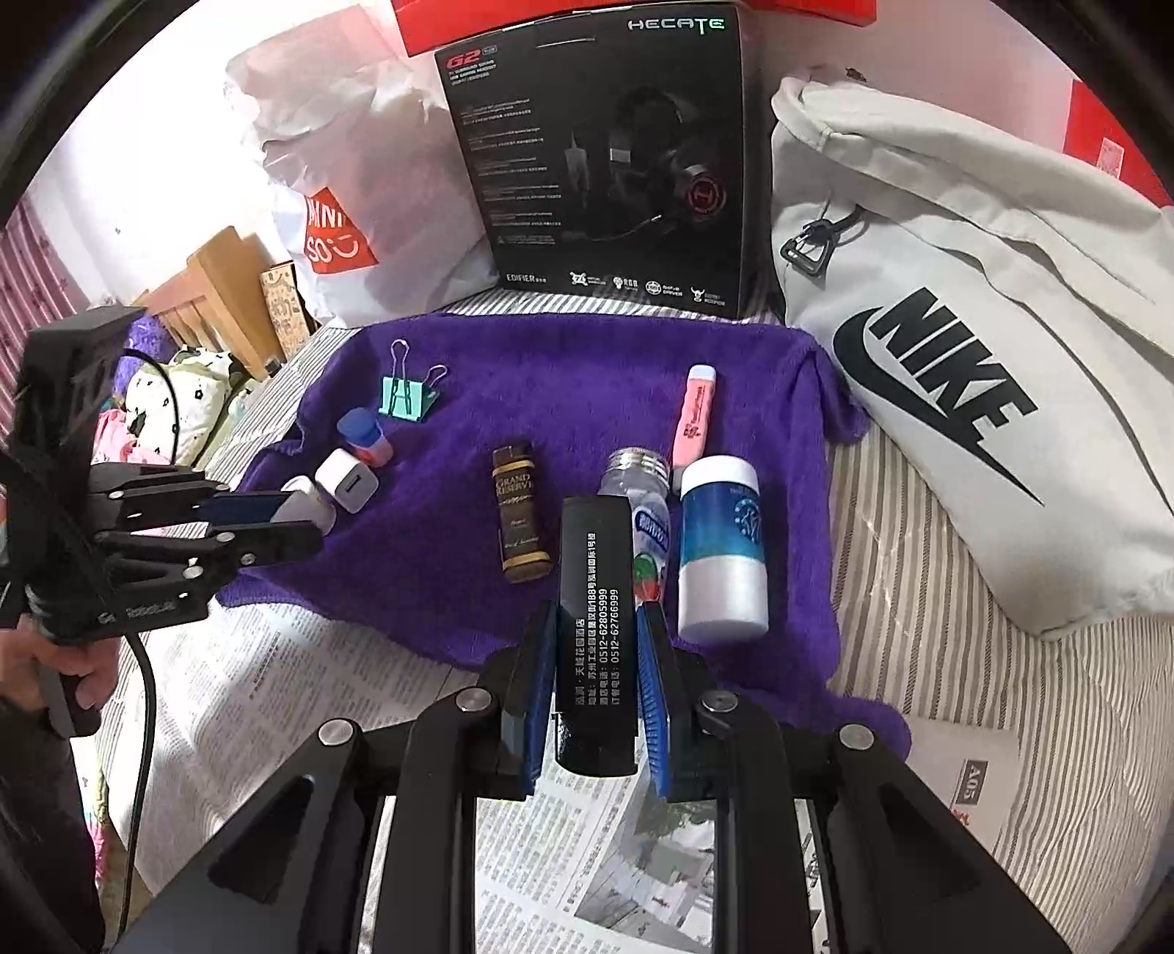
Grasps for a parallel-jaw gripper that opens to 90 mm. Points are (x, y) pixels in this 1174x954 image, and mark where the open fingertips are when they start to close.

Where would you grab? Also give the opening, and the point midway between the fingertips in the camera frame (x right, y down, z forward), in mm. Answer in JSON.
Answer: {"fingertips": [[483, 518], [562, 497]], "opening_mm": 43, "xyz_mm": [-39, 4, 230]}

